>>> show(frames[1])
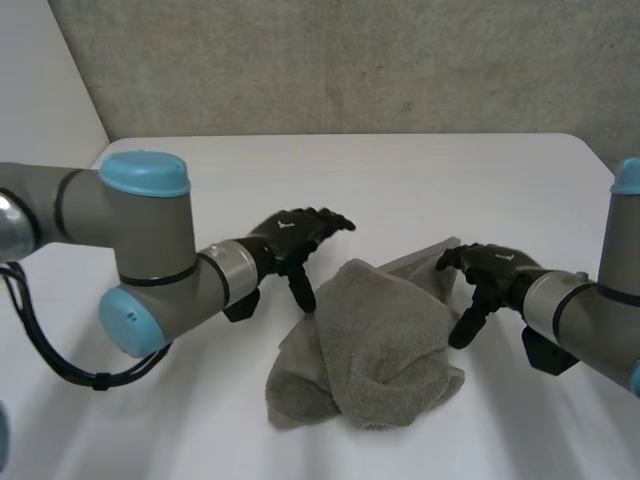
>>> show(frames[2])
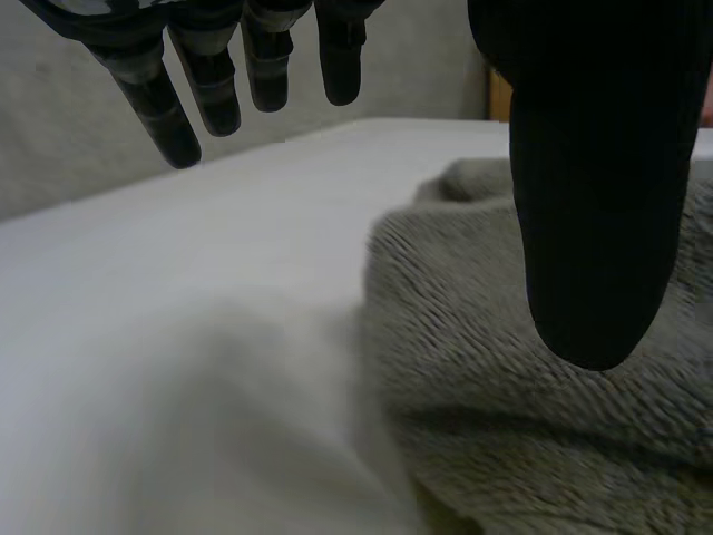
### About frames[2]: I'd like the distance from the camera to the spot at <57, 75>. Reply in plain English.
Looks like 51 cm.

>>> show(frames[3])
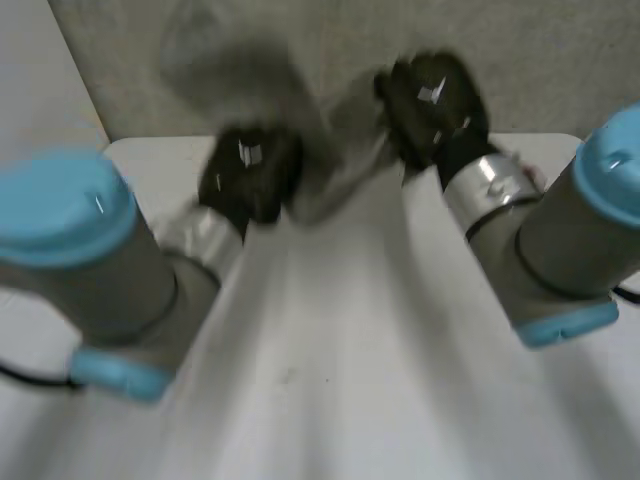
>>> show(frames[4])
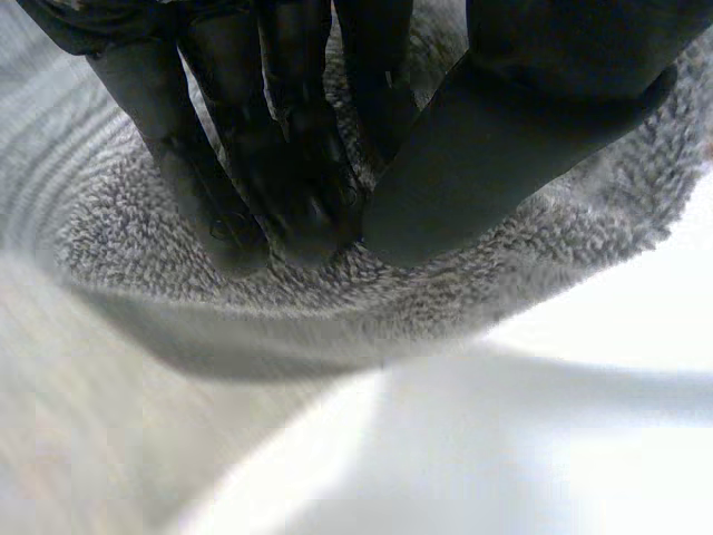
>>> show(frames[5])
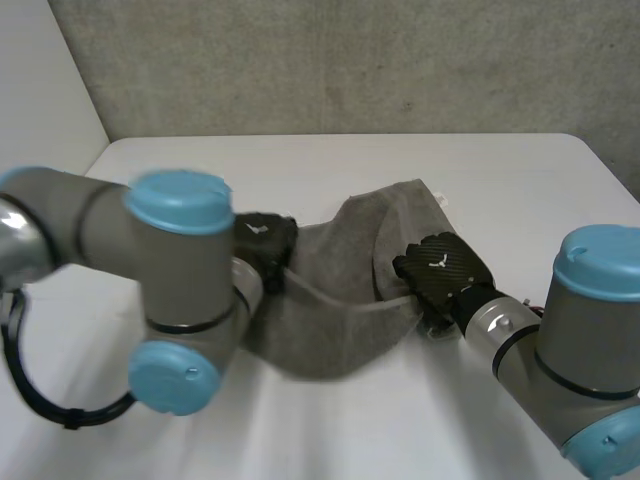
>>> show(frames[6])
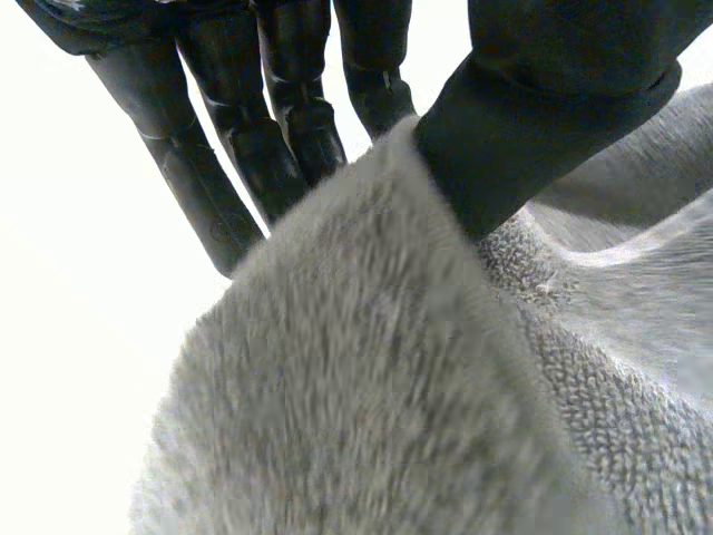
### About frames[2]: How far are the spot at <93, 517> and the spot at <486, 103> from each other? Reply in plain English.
Best guess: 138 cm.

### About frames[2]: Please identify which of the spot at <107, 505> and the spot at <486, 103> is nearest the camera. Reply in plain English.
It's the spot at <107, 505>.

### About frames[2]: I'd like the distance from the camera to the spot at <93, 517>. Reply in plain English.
Somewhere near 15 cm.

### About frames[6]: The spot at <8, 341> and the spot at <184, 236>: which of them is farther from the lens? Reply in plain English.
That would be the spot at <184, 236>.

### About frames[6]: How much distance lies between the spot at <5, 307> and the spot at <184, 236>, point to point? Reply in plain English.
~24 cm

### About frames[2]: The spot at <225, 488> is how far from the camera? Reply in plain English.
Somewhere near 16 cm.

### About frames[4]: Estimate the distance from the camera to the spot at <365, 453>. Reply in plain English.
Maybe 53 cm.

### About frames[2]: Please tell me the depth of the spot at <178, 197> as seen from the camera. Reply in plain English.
About 52 cm from the camera.

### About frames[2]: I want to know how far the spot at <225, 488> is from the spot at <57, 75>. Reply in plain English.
~55 cm

